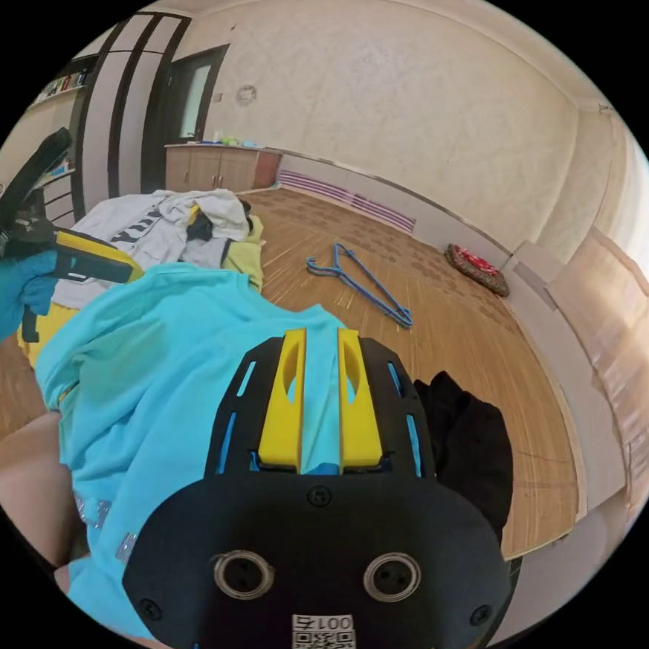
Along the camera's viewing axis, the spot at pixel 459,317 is 78.4 cm out.
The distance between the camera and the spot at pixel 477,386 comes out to 50.0 cm.
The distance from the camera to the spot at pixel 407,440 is 6.1 cm.
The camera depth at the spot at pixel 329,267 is 70.4 cm.
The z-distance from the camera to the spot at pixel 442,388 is 35.3 cm.
